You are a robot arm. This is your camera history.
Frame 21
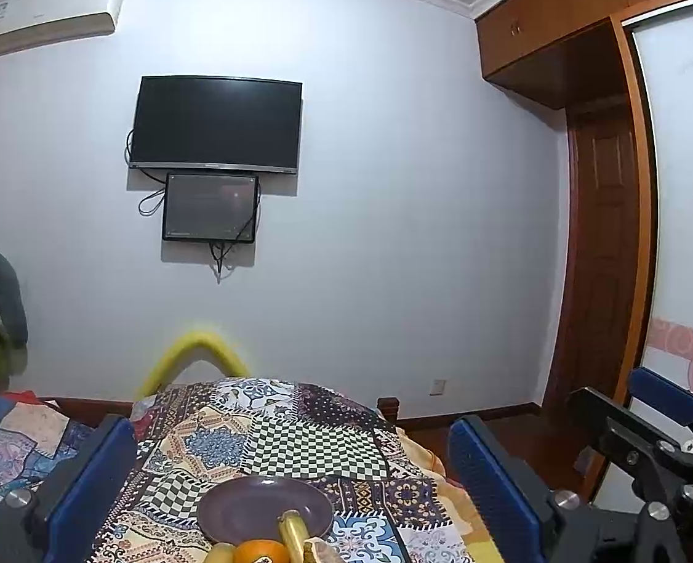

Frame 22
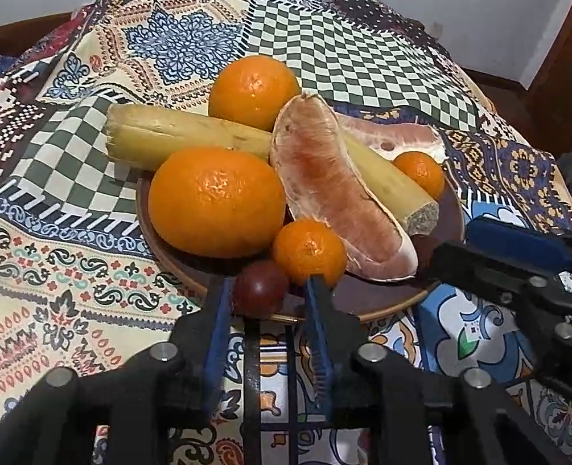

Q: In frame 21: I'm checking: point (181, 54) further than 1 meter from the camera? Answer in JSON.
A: {"result": true}
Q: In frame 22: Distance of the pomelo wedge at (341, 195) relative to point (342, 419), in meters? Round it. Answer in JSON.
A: {"result_m": 0.1}
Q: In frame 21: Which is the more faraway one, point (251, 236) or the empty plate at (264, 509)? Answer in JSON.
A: {"result": "point (251, 236)"}
